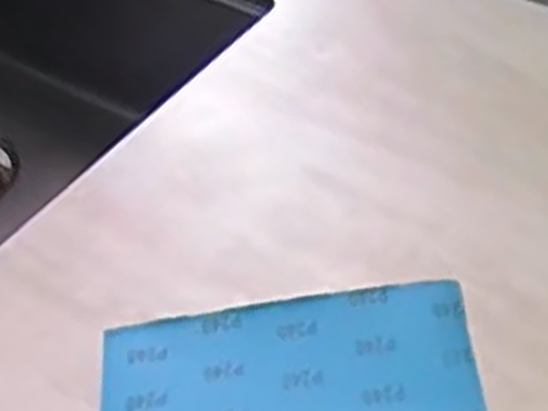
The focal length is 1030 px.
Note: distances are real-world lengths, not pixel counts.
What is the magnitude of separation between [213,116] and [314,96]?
0.079m

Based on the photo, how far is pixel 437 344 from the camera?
62.6cm

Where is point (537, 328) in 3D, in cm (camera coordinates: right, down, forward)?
(16.3, 7.6, 62.5)

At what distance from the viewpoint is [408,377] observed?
617 mm

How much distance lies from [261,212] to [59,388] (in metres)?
0.184

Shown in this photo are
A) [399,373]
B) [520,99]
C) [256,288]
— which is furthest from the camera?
[520,99]

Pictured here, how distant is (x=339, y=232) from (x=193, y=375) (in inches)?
5.79

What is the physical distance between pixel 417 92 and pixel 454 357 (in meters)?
0.253

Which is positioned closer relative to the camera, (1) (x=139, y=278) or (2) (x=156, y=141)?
(1) (x=139, y=278)

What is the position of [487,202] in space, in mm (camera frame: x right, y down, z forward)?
(146, -2, 696)

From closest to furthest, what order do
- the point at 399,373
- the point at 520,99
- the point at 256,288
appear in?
the point at 399,373 < the point at 256,288 < the point at 520,99

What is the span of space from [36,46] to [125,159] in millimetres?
866

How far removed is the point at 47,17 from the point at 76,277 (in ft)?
3.040

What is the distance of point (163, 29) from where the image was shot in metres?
1.658

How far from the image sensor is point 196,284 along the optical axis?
0.695m

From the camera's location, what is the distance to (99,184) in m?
0.782

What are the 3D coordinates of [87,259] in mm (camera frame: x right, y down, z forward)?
(-129, 38, 737)

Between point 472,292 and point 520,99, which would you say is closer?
point 472,292

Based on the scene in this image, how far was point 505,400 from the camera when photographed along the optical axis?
1.945ft

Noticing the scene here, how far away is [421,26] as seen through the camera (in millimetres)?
842

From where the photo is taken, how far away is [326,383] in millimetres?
625

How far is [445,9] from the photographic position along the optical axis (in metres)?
0.848

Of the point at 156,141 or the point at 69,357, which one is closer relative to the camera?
the point at 69,357
